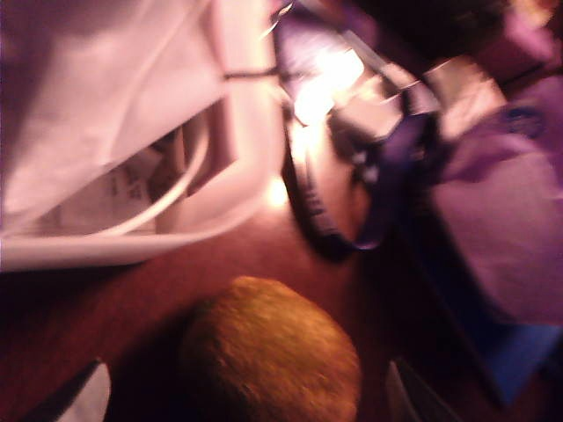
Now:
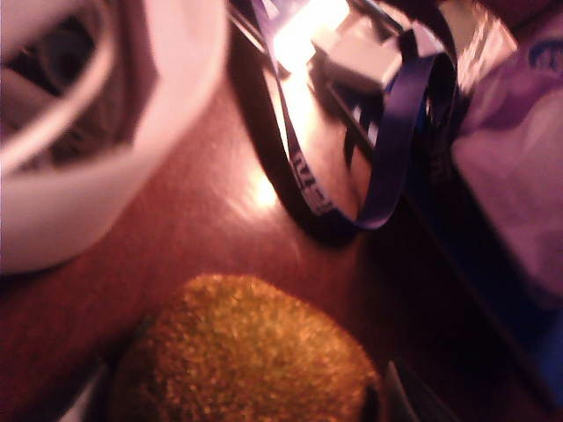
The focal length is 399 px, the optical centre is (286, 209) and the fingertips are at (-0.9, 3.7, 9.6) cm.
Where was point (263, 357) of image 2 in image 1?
[284, 333]
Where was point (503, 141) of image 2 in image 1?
[473, 191]
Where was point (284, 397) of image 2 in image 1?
[294, 358]
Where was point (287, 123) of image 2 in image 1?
[307, 164]
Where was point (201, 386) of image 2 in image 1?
[245, 345]
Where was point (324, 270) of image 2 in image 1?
[326, 278]
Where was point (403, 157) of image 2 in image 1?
[395, 195]
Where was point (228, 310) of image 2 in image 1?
[262, 302]
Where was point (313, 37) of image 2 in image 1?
[333, 93]
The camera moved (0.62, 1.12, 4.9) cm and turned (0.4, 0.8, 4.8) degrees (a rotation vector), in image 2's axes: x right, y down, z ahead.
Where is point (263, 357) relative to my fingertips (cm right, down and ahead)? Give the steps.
In image 1: (284, 333)
Lens distortion: small
With the camera's turn undone = (284, 333) rotated by (-0.4, -0.8, -4.8) degrees = (289, 336)
Parallax in x = 289 - 263 = 26 px
Pixels from centre = 289 - 286 = 3 px
Depth = (focal length × move right - pixels from centre × move ahead) / parallax = (399 × 0.62 - 3 × 4.9) / 26 = (247.38 - 14.7) / 26 = 232.68 / 26 = 8.9 cm
Right of the camera = (x - centre x) × depth / focal length = (263 - 286) × 8.9 / 399 = -0.5 cm
Down from the camera = (y - centre y) × depth / focal length = (357 - 209) × 8.9 / 399 = 3.3 cm
From the fingertips = (right, down, depth) - fingertips = (-0.5, 3.3, 8.9) - (-0.9, 3.7, 9.6) = (0.4, -0.4, -0.7) cm
Would closing now pinch that exact spot? yes
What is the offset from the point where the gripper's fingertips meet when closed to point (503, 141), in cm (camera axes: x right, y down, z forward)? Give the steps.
In image 1: (473, 191)
Lens distortion: small
With the camera's turn undone = (473, 191) rotated by (-0.4, -0.8, -4.8) degrees = (464, 179)
Parallax in x = 464 - 503 = -39 px
Pixels from centre = 464 - 286 = 178 px
Depth = (focal length × move right - pixels from centre × move ahead) / parallax = (399 × 0.62 - 178 × 4.9) / (-39) = (247.38 - 872.2) / (-39) = -624.82 / (-39) = 16.0 cm
Right of the camera = (x - centre x) × depth / focal length = (503 - 286) × 16.0 / 399 = 8.7 cm
Down from the camera = (y - centre y) × depth / focal length = (141 - 209) × 16.0 / 399 = -2.7 cm
From the fingertips = (right, down, depth) - fingertips = (8.7, -2.7, 16.0) - (-0.9, 3.7, 9.6) = (9.6, -6.4, 6.4) cm
Would closing now pinch that exact spot? no
